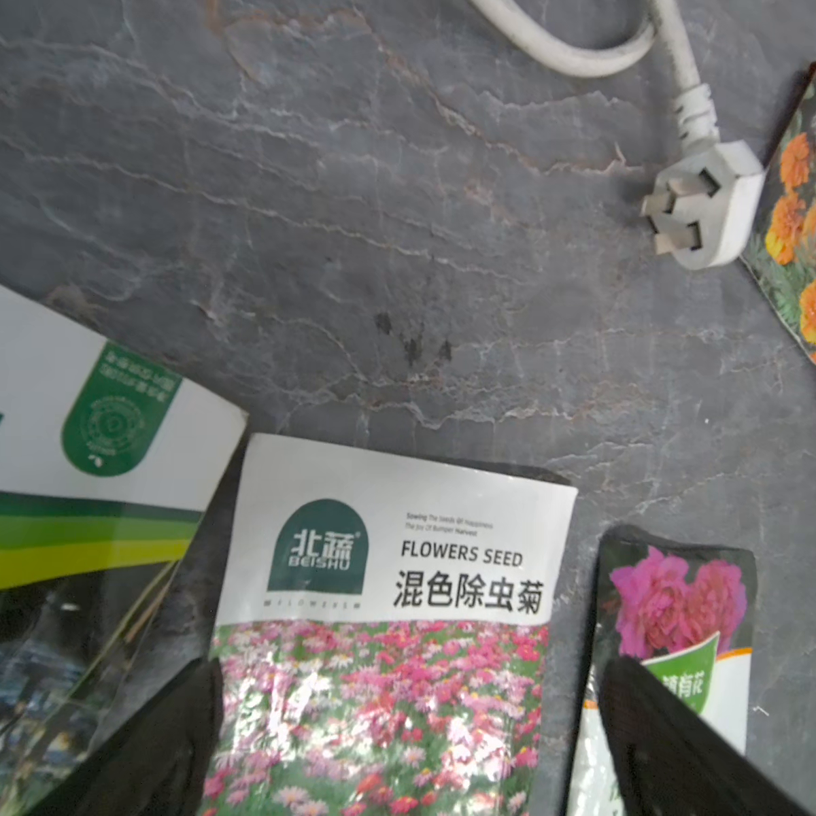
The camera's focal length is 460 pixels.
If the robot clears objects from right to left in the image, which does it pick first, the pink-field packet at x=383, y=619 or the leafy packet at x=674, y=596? the leafy packet
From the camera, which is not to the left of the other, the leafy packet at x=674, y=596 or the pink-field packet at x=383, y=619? the leafy packet
